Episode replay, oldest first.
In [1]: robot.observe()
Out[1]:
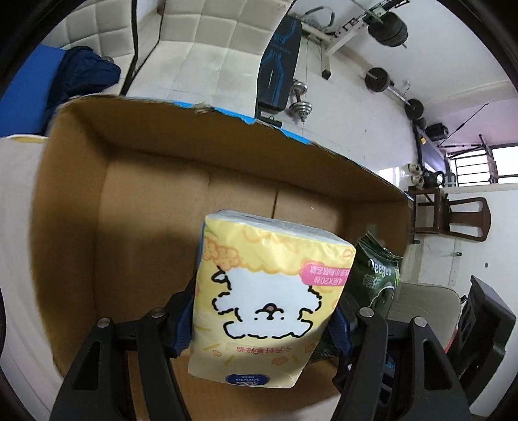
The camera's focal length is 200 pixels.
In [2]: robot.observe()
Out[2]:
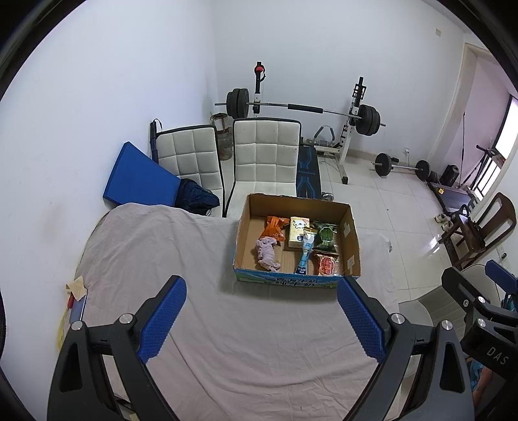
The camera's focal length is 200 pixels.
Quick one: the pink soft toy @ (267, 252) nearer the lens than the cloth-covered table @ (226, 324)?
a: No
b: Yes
a
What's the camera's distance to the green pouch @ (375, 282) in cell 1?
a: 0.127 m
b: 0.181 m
a
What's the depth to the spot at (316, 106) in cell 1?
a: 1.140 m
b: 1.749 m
a
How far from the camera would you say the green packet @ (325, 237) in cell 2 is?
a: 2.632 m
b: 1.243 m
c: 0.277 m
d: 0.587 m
d
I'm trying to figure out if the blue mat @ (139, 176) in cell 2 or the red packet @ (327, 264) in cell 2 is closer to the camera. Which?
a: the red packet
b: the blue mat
a
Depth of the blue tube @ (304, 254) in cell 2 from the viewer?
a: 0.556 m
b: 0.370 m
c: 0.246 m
a
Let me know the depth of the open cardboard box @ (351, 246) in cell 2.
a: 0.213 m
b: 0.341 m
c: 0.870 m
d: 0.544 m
d
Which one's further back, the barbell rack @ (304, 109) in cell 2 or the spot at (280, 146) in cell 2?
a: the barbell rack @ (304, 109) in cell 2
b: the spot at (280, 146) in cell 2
a
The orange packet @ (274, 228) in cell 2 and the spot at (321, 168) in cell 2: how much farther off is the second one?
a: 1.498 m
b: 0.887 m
a
